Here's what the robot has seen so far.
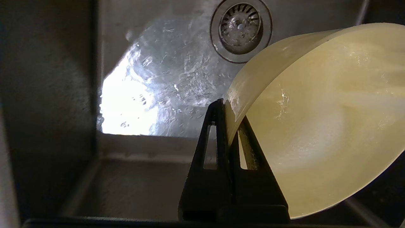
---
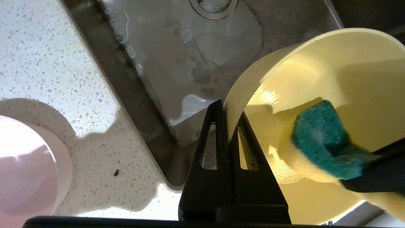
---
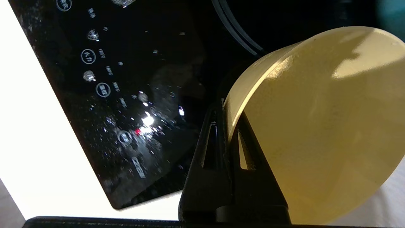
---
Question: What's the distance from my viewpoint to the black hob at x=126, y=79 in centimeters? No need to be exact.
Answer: 19

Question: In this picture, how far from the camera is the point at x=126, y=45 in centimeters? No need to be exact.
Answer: 19

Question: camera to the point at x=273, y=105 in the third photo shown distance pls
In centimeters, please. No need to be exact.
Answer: 17

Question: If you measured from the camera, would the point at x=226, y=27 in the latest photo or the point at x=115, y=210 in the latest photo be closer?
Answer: point at x=226, y=27 in the latest photo

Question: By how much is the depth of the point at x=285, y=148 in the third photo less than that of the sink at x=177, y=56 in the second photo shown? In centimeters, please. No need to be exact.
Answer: 28

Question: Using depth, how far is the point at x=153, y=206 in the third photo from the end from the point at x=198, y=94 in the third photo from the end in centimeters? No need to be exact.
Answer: 21

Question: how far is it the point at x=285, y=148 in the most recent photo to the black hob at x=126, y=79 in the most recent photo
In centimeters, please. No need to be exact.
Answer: 16

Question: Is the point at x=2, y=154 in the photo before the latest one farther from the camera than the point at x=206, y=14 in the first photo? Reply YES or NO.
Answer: NO

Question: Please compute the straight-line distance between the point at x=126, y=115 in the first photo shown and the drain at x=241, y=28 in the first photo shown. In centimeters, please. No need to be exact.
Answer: 27

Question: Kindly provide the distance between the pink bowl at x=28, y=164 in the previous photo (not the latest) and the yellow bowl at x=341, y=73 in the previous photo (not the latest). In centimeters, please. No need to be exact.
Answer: 30

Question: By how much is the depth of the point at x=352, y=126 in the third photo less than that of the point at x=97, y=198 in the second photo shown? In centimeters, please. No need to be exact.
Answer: 5

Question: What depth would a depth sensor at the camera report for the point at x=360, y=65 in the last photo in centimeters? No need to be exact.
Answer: 15

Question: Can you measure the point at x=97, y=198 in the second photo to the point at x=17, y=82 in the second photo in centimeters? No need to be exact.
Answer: 15

